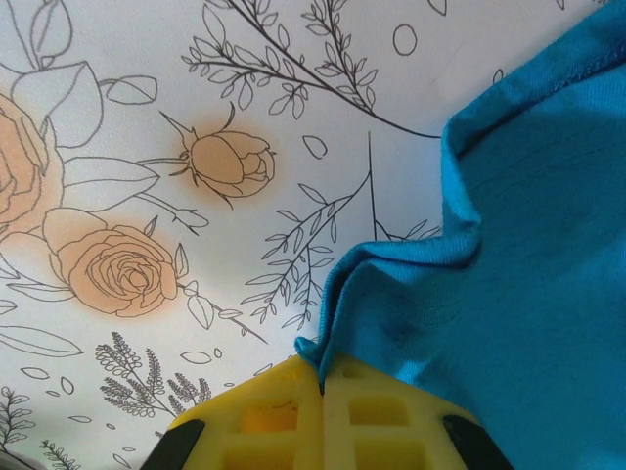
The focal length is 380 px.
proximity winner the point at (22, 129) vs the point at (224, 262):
The point at (22, 129).
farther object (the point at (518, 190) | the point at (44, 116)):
The point at (518, 190).
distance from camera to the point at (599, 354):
14.8 cm.
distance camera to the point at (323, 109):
8.6 cm.
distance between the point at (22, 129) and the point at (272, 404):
7.3 cm.
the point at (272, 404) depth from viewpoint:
7.2 cm.
